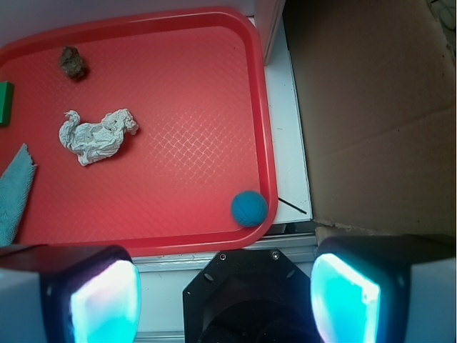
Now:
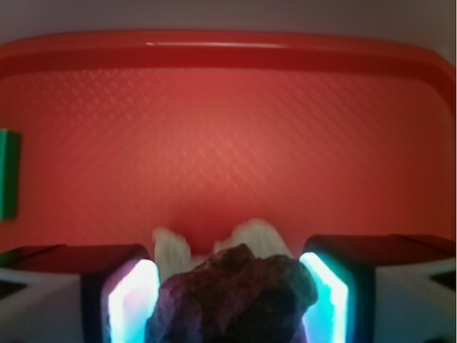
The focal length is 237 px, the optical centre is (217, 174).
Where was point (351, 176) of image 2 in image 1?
[172, 82]
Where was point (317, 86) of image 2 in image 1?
[150, 38]
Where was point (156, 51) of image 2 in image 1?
[66, 35]
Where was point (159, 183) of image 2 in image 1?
[69, 98]
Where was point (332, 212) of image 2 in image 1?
[162, 103]
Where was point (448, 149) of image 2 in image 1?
[238, 60]
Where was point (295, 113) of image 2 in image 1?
[138, 53]
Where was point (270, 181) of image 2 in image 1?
[126, 90]
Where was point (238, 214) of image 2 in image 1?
[109, 109]
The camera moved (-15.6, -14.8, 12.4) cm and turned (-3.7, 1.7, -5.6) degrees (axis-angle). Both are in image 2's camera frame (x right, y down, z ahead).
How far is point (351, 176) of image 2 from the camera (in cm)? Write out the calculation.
In image 1: (172, 82)
Lens distortion: small
Without the rotation = (172, 82) rotated by (3.7, -1.7, 5.6) degrees = (174, 59)
Disparity in x = 174 - 351 = -177 px
Pixels from centre = 174 - 217 = -43 px
Depth = (focal length * move right - pixels from centre * move ahead) / disparity = (237 * (-15.6) - (-43) * 12.4) / (-177) = (-3697.2 - (-533.2)) / (-177) = -3164 / (-177) = 17.9 cm
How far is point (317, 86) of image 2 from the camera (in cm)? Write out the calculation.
In image 1: (150, 38)
Lens distortion: too large to triangulate
Depth by eye: about 17.3 cm
